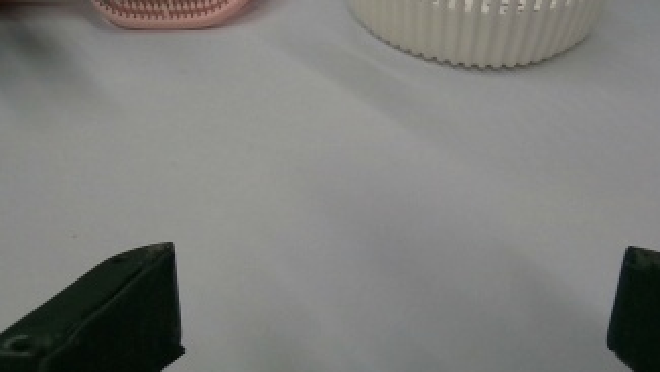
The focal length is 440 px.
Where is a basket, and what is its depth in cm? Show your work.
Location: (470, 23)
Endpoints: (362, 23), (594, 23)
Size in pixels = 594 − 362 = 232 px
Real size ≈ 12.0 cm
Depth = focal length × real size ÷ size in pixels = 440 × 12.0 ÷ 232 = 22.8 cm
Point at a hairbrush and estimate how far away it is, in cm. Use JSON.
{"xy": [141, 5], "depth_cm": 28.3}
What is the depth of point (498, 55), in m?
0.218
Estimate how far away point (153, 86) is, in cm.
24.1
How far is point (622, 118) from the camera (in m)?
0.198
